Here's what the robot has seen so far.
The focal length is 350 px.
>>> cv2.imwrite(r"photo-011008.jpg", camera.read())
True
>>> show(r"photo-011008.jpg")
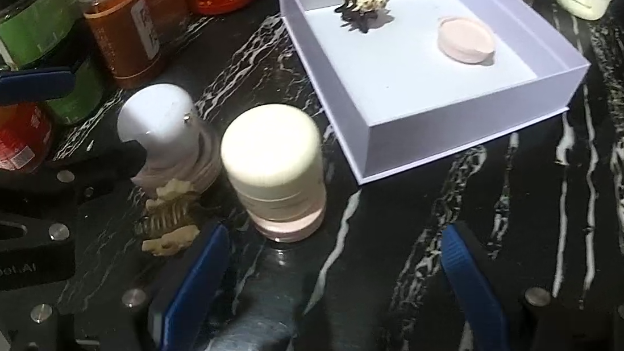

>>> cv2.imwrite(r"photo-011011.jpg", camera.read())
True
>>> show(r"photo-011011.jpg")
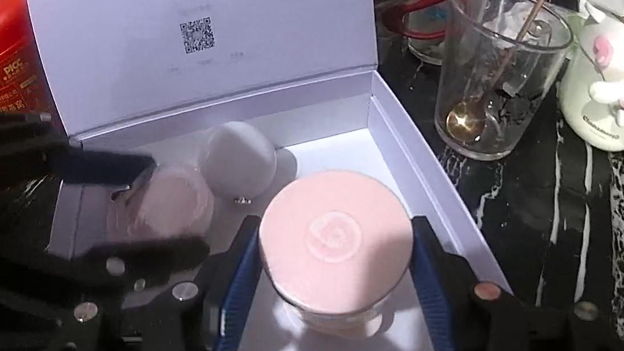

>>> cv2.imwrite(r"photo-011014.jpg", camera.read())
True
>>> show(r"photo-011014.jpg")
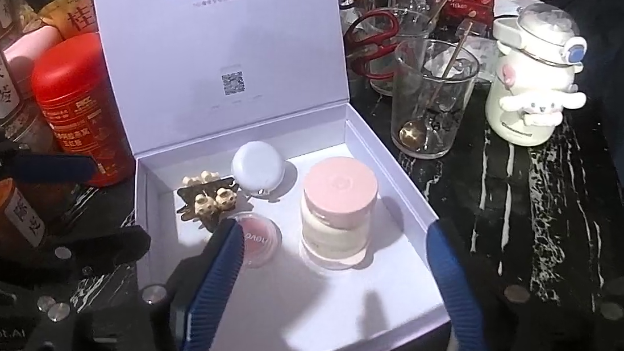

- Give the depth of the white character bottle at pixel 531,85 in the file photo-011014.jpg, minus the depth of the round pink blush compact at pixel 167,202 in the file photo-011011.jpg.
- 17.9 cm
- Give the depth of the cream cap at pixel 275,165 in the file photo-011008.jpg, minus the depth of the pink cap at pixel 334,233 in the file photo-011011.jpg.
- 6.3 cm
